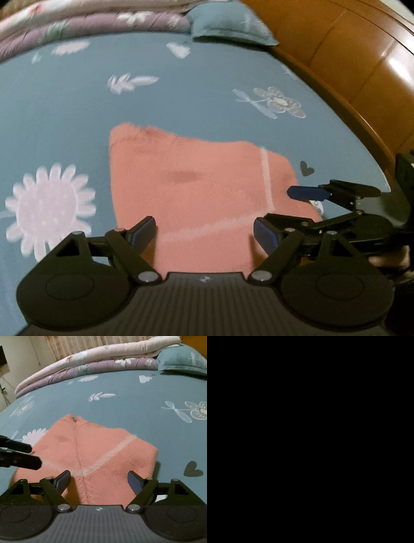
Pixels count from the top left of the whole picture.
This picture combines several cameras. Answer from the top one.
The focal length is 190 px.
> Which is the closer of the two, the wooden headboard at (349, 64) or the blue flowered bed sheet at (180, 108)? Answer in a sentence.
Comparing the wooden headboard at (349, 64) and the blue flowered bed sheet at (180, 108), the smaller distance from the camera belongs to the blue flowered bed sheet.
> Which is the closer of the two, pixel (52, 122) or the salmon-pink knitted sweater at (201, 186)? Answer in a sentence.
Comparing pixel (52, 122) and the salmon-pink knitted sweater at (201, 186), the smaller distance from the camera belongs to the salmon-pink knitted sweater at (201, 186).
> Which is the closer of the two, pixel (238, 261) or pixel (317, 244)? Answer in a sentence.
Comparing pixel (238, 261) and pixel (317, 244), the smaller distance from the camera belongs to pixel (317, 244).
